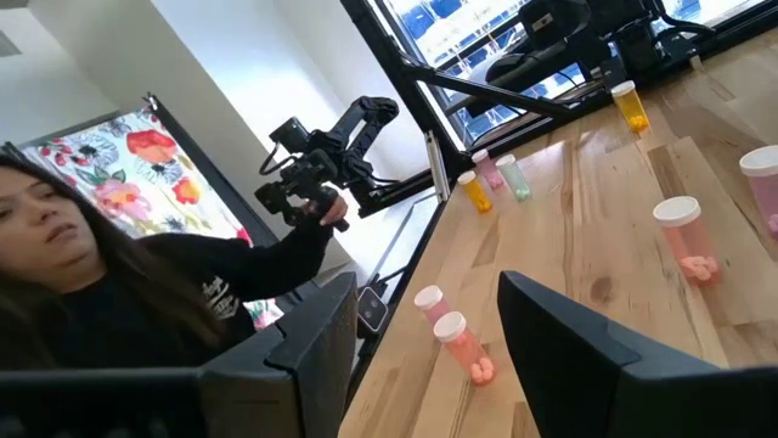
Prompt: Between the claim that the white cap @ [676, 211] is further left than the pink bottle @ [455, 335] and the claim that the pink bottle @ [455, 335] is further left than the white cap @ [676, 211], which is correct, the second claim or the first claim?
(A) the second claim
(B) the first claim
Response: A

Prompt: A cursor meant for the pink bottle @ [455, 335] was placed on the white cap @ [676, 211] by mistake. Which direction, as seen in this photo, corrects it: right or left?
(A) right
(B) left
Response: B

